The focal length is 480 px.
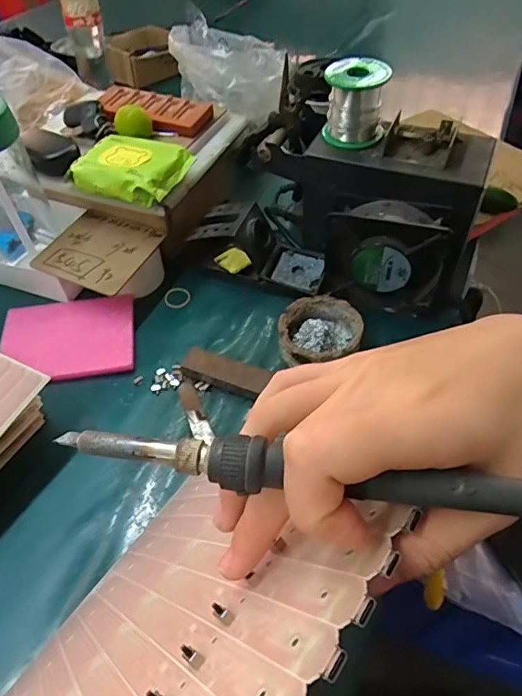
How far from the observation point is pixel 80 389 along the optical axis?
489 mm

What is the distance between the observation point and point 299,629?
155 mm

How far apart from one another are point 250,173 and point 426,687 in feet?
2.106

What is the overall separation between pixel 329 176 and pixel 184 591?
431 mm

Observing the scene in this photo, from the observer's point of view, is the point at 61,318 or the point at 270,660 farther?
the point at 61,318

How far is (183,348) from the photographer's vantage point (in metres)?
0.523

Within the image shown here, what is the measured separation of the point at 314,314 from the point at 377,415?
0.386 meters

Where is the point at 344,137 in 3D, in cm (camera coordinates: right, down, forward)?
(9.3, -23.4, 53.4)

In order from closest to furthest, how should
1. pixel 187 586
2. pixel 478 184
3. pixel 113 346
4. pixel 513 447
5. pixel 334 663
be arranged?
pixel 334 663
pixel 513 447
pixel 187 586
pixel 478 184
pixel 113 346

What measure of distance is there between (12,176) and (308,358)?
413 mm

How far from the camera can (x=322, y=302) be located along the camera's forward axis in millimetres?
522

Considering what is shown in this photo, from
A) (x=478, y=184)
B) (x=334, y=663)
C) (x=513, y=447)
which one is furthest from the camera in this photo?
(x=478, y=184)

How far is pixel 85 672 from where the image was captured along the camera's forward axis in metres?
0.241

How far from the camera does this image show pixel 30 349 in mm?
520

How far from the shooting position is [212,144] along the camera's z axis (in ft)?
2.026

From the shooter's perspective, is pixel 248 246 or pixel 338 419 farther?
pixel 248 246

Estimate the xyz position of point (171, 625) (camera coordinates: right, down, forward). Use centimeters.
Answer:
(-4.0, 12.2, 21.4)

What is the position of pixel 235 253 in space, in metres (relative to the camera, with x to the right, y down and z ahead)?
(-0.032, -0.118, 0.601)

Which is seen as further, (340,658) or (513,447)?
(513,447)

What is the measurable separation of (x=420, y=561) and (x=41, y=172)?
580mm

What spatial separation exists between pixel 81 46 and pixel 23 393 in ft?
2.600

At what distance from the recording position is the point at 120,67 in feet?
3.311

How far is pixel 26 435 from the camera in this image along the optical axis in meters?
0.453
